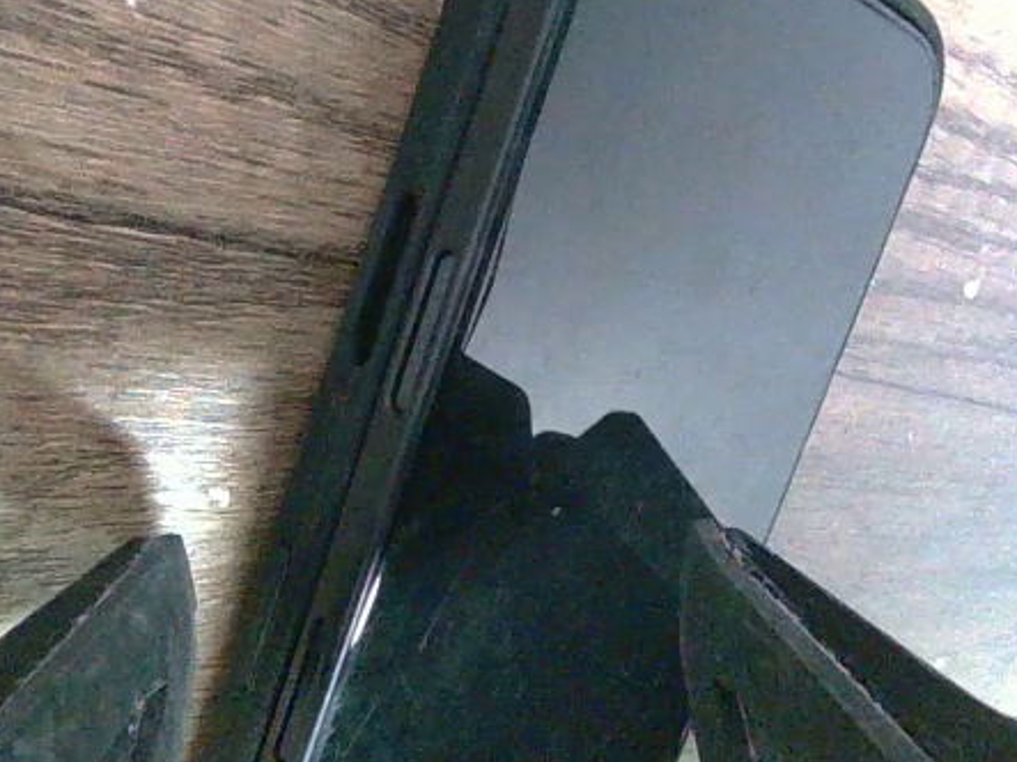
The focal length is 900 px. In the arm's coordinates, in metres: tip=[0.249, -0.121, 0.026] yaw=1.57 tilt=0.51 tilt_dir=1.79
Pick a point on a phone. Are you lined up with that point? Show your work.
Phone: at (676, 102)
Going straight down, the gripper lands at: (424, 570)
Gap right in the picture ≈ 0.034 m
Gap up in the picture ≈ 0.047 m
Picture right, in the arm's axes = (cos(yaw), sin(yaw)) = (cos(1.57), sin(1.57)) = (0.001, 1.000)
Picture up, in the arm's axes = (-sin(yaw), cos(yaw)) = (-1.000, 0.001)
Move = gap right × picture right + gap up × picture up = 0.034 × (0.001, 1.000) + 0.047 × (-1.000, 0.001) = (-0.047, 0.034) m
New position = tip + move = (0.249, -0.121) + (-0.047, 0.034) = (0.202, -0.087) m
Length of the move = √((-0.047)² + 0.034²) = 0.058 m
Lined up (within 0.02 m)? 0.058 ≥ 0.02, so no
